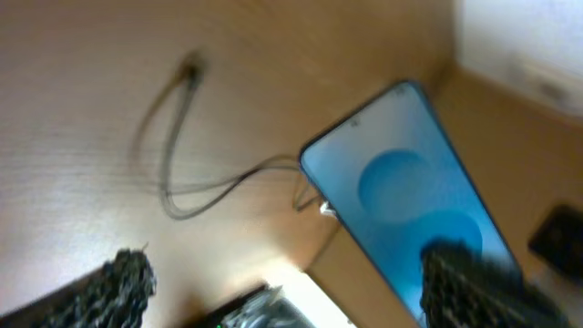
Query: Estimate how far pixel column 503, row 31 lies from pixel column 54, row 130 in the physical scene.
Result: 688 mm.
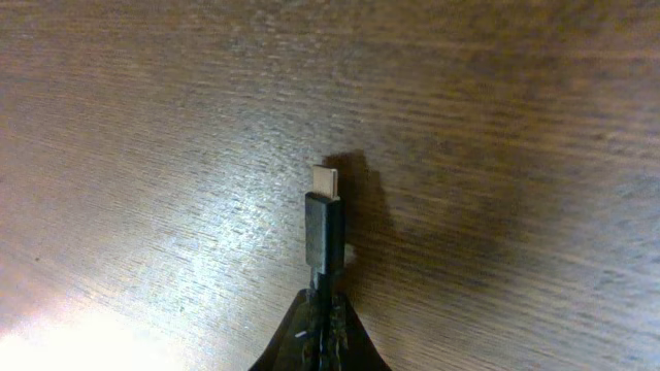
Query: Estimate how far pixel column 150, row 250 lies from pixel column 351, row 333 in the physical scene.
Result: 112 mm.
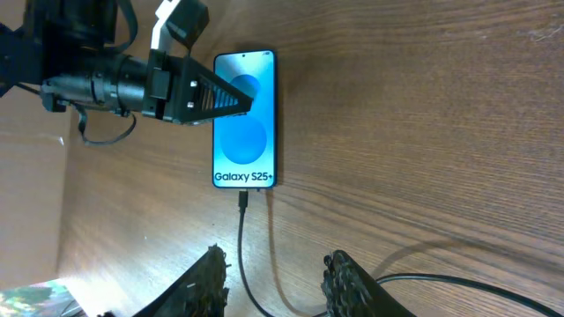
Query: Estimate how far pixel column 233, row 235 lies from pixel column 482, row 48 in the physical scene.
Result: 316 mm.
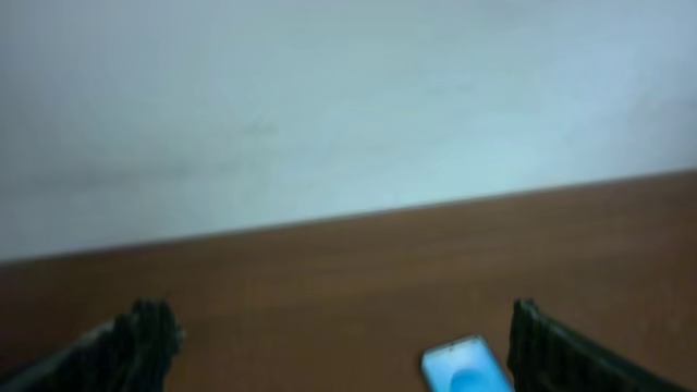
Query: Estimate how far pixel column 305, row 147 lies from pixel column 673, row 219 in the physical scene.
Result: 562 mm.
